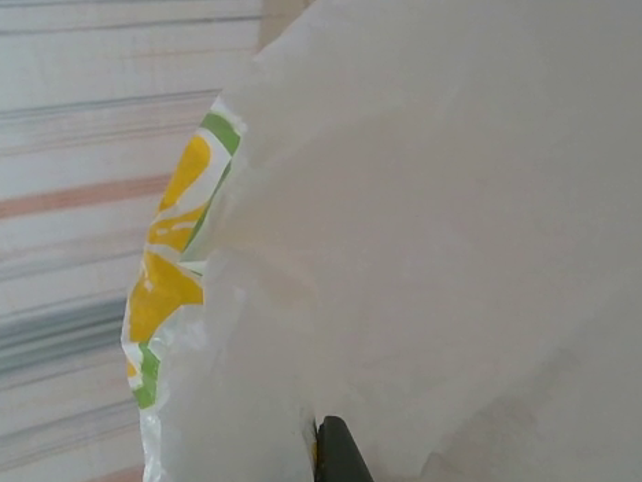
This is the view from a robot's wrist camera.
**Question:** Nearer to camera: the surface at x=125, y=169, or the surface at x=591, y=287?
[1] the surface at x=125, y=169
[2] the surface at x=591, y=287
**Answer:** 2

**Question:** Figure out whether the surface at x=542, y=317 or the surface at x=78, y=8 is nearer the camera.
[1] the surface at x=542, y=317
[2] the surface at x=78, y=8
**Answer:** 1

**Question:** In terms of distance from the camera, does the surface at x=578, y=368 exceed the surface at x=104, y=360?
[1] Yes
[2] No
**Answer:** 2

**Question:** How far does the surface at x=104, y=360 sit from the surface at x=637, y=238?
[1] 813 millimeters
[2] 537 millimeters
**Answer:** 1

